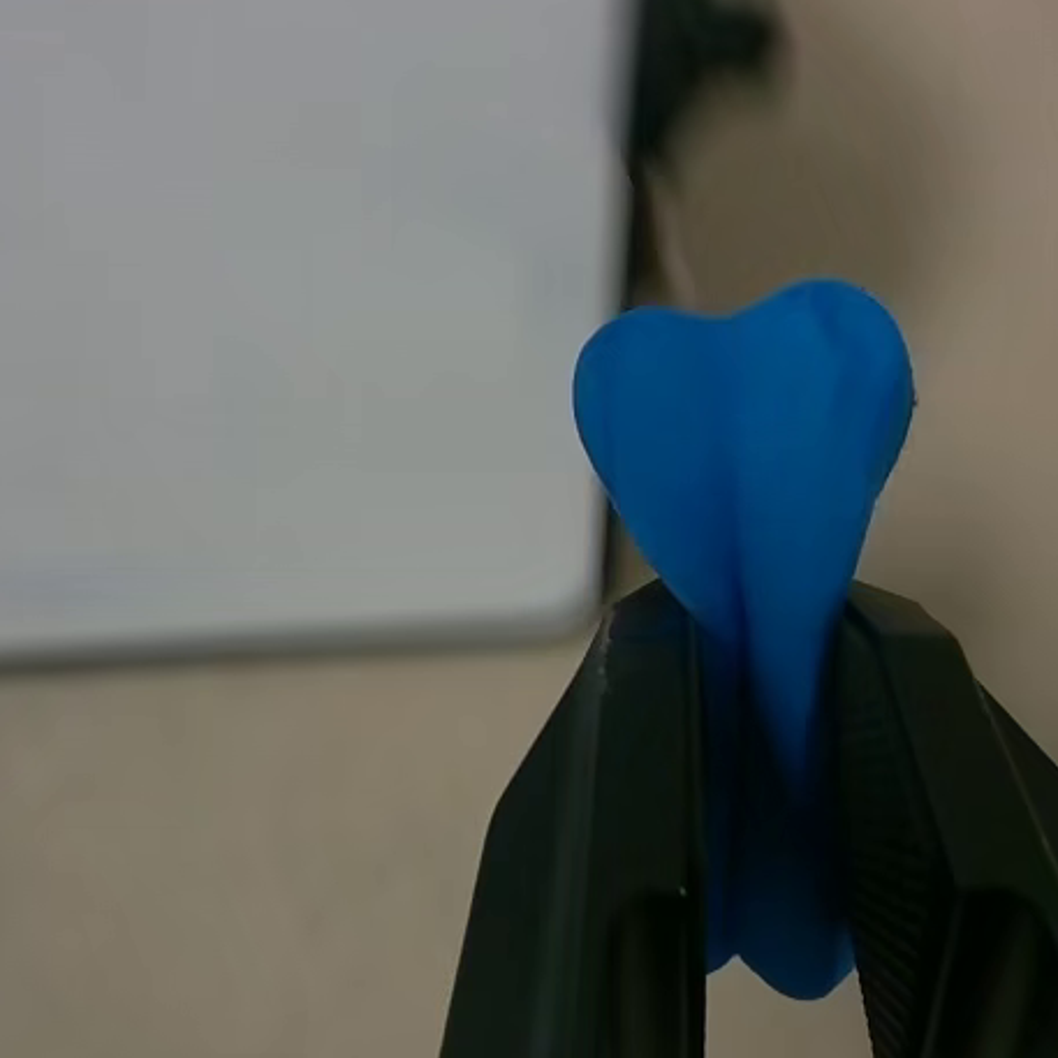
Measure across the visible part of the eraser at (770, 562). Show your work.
Physical size ≈ 6.3 cm
Edge pixels: (730, 317), (840, 979)
Size in pixels = √((840 - 730)² + (979 - 317)²) = 671 px
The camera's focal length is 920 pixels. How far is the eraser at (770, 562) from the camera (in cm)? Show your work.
Distance from the camera = focal length × physical size / size in pixels = 920 × 6.3 / 671 = 8.6 cm
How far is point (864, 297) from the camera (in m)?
0.088
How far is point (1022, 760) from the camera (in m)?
0.066
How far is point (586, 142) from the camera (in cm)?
14.6
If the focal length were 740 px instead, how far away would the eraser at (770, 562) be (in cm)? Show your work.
Distance from the camera = focal length × physical size / size in pixels = 740 × 6.3 / 671 = 6.9 cm
